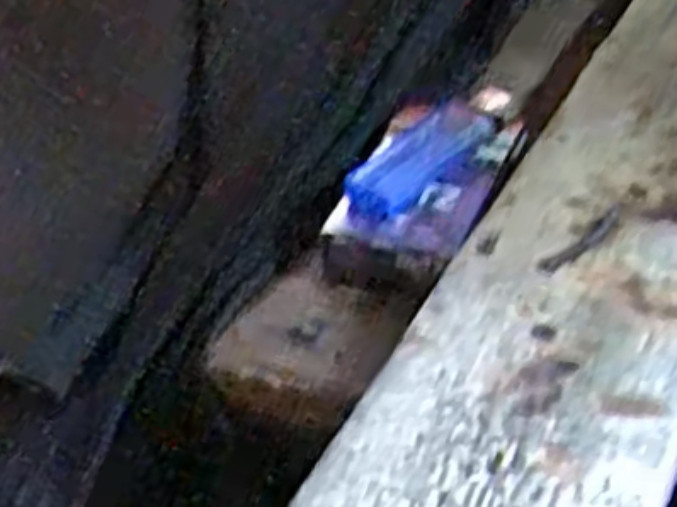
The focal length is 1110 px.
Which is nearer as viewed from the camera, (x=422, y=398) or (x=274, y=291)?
(x=422, y=398)

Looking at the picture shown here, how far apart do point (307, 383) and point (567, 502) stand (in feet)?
0.385

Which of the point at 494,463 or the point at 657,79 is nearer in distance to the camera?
the point at 494,463

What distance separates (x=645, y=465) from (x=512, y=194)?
139mm

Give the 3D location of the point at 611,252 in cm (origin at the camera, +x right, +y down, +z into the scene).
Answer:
(9.2, 0.0, 37.1)

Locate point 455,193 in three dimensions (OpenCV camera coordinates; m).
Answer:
(0.043, -0.022, 0.410)

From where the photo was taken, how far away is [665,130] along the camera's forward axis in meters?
0.430

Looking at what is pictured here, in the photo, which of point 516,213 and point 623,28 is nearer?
point 516,213

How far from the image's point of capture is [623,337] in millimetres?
339

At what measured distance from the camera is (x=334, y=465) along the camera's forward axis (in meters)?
0.307

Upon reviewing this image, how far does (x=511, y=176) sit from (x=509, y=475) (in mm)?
149

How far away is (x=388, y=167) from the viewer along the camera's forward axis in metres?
0.412

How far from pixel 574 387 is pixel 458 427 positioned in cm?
3.9

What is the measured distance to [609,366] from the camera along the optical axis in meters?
0.329

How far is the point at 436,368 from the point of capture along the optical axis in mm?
332

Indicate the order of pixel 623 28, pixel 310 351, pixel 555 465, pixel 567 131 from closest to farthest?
1. pixel 555 465
2. pixel 310 351
3. pixel 567 131
4. pixel 623 28

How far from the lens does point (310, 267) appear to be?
416mm

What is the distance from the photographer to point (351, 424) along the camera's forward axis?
1.043ft

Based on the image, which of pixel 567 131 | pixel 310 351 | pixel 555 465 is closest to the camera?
pixel 555 465

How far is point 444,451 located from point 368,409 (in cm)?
2.8

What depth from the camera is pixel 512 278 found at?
0.368 m

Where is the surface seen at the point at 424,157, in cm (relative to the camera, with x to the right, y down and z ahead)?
(3.2, -3.6, 41.5)
